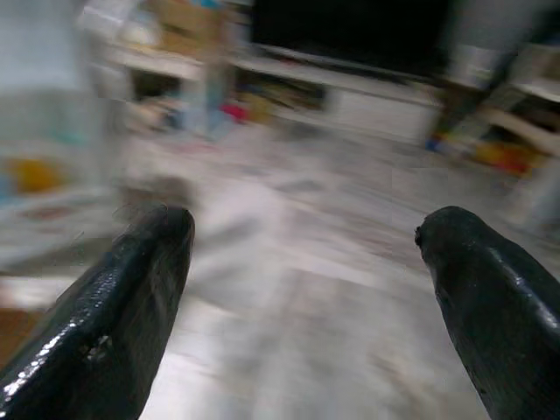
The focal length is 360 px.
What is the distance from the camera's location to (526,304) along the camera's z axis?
0.201ft

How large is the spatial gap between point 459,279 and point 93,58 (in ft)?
3.12

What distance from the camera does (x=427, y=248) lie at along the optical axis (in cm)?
9.8

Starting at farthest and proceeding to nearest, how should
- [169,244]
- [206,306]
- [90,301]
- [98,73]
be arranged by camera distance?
[206,306]
[98,73]
[169,244]
[90,301]

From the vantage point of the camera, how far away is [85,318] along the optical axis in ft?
0.18

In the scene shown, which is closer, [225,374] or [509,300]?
[509,300]

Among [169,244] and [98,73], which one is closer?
[169,244]

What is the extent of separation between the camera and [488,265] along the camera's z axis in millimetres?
72

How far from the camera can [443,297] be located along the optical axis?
0.296 ft

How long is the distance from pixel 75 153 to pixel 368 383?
93.2cm

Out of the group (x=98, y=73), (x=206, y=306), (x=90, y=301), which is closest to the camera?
(x=90, y=301)

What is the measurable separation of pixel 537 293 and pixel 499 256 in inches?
0.49

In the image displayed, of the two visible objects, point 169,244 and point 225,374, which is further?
point 225,374

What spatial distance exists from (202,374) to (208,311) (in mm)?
180

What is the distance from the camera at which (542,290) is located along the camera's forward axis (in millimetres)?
60

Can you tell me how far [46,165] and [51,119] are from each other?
0.362ft

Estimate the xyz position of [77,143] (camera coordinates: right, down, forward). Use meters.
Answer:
(-0.491, -0.147, 0.863)

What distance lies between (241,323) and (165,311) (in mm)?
953

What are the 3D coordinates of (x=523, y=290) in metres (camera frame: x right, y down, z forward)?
(0.044, 0.015, 0.063)

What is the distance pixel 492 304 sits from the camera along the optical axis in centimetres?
7.0

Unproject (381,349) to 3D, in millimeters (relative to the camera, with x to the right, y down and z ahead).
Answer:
(285, 400, 968)

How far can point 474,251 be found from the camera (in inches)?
3.03

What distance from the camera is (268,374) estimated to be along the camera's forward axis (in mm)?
878
